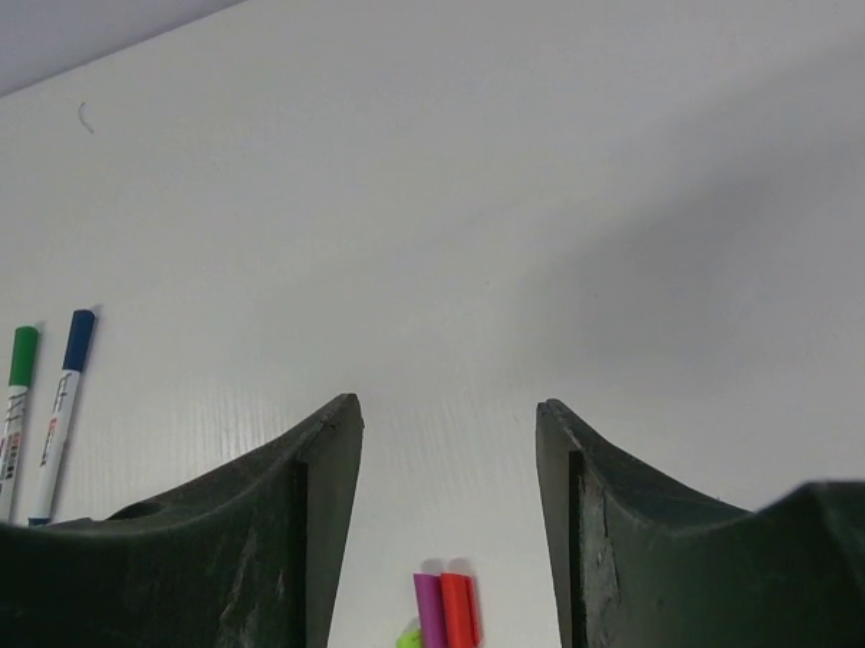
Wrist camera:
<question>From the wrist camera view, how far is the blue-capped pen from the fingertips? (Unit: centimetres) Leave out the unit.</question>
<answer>34.0</answer>
